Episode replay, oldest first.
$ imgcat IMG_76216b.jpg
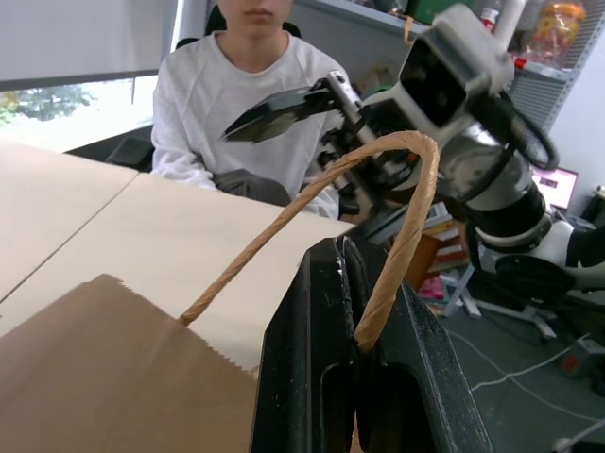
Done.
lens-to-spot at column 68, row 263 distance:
39 centimetres
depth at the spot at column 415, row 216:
7 centimetres
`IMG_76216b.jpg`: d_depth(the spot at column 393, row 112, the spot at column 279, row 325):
18 centimetres
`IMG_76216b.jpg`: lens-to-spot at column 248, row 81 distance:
82 centimetres
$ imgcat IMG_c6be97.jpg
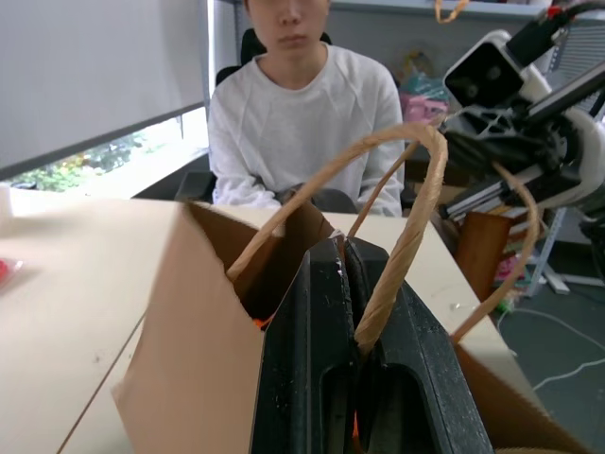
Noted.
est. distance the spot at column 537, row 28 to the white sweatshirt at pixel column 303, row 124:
65 centimetres
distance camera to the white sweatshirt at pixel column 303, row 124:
84 centimetres
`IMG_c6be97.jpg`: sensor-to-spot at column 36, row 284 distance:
43 centimetres
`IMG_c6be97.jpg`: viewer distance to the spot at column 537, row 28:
22 centimetres
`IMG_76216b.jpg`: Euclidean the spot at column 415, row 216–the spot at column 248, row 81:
82 centimetres
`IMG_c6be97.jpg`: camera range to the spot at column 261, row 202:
88 centimetres
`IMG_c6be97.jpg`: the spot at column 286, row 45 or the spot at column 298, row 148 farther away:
the spot at column 298, row 148
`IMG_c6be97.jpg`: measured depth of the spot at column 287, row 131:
85 centimetres
